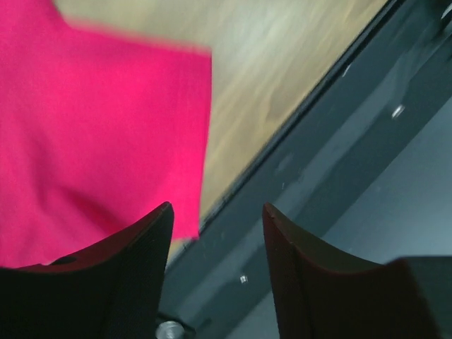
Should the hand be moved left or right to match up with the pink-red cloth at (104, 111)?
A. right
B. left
B. left

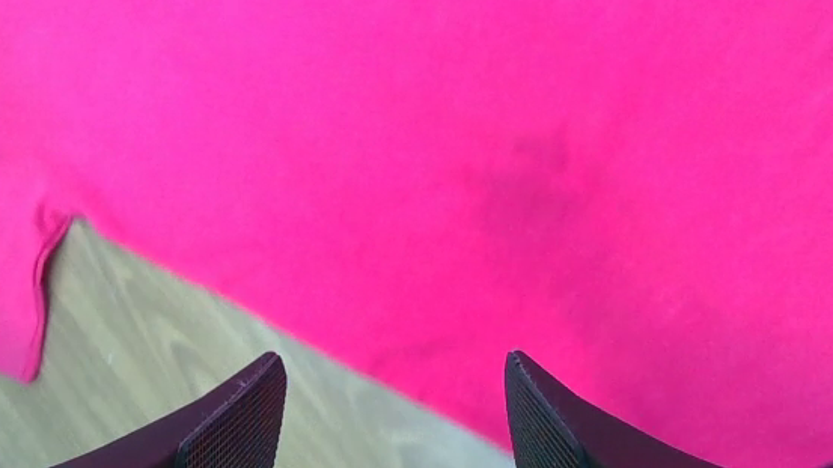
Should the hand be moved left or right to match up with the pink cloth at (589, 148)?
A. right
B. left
A. right

